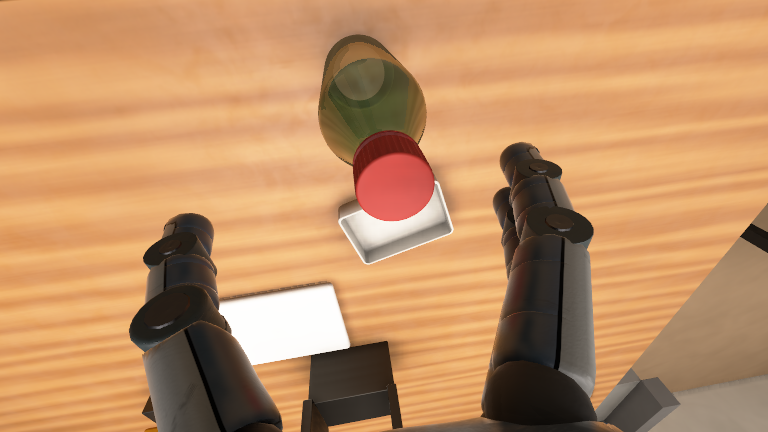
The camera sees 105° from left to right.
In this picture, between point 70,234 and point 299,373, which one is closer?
point 70,234

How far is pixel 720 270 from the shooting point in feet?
6.494

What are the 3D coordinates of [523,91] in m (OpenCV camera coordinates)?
(0.153, -0.137, 0.326)

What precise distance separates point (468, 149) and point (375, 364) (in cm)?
41.6

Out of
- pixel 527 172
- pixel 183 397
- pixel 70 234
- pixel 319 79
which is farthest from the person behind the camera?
pixel 70 234

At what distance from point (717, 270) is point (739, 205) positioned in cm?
224.4

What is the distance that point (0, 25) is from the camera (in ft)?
0.781

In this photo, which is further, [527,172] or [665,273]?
[665,273]

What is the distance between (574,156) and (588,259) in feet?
1.276

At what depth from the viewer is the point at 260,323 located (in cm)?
47.8

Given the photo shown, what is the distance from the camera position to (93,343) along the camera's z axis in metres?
0.475

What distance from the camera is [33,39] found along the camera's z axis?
9.68 inches

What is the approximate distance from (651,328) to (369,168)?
0.914m

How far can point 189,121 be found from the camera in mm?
299

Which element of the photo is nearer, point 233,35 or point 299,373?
point 233,35

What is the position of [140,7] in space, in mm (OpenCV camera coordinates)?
(-199, -170, 243)

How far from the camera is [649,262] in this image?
545 millimetres

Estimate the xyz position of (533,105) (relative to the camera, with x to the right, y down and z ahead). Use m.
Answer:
(0.169, -0.125, 0.337)

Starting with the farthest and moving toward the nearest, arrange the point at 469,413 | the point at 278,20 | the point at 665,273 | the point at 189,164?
the point at 469,413 → the point at 665,273 → the point at 189,164 → the point at 278,20

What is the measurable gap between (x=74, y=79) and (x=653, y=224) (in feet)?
2.494

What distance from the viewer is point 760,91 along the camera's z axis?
0.365 metres

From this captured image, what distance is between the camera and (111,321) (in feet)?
1.480

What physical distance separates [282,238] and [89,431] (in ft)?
2.289
